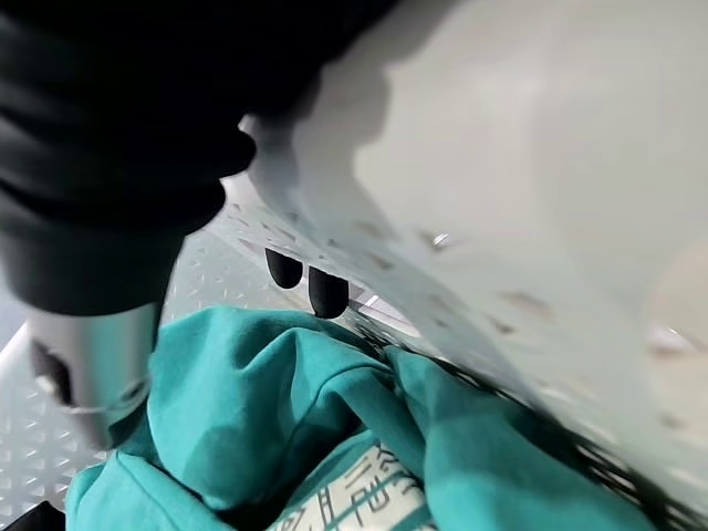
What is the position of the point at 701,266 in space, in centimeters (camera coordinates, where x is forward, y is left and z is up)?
(2.8, -2.9, 0.1)

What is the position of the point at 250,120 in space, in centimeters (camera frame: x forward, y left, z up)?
(4.9, 1.2, 2.3)

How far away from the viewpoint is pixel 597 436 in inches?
2.49

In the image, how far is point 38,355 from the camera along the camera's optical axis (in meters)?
0.06

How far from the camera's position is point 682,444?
4.6 centimetres

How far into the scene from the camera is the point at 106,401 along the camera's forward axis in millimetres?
72

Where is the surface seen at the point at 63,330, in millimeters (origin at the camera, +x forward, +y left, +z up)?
(50, 39, -7)

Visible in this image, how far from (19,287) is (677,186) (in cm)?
6.6

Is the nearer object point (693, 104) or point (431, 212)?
point (693, 104)

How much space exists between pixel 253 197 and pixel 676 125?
6.8 centimetres

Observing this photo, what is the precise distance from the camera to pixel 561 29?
0.080 feet

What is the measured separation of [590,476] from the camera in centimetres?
7.7

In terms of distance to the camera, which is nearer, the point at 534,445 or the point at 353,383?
the point at 534,445

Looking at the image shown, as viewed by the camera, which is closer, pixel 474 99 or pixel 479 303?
pixel 474 99

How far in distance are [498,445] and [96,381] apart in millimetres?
85

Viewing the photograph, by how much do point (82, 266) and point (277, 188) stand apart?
0.03m

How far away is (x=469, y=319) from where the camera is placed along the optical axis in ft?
0.19

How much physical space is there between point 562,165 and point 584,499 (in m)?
0.08

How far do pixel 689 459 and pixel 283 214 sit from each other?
0.07 metres

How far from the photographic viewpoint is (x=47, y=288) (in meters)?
0.04

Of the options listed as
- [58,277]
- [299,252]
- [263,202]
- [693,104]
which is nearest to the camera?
[693,104]

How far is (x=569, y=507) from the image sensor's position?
70 millimetres

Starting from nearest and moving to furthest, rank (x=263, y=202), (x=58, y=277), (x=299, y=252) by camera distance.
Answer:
(x=58, y=277), (x=263, y=202), (x=299, y=252)
